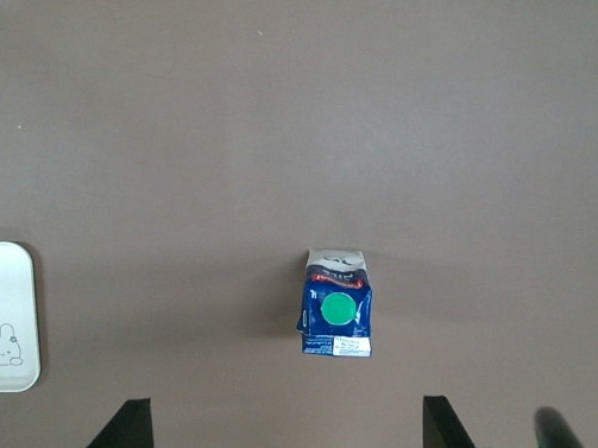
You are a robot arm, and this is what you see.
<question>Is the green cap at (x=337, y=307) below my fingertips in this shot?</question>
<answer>No.</answer>
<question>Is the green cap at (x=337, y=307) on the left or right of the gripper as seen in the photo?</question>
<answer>Right.</answer>
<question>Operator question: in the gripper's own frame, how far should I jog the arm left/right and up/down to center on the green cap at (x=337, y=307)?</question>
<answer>Right by 3.2cm; down by 4.3cm.</answer>
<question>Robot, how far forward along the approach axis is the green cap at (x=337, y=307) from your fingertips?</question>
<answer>28.7cm.</answer>
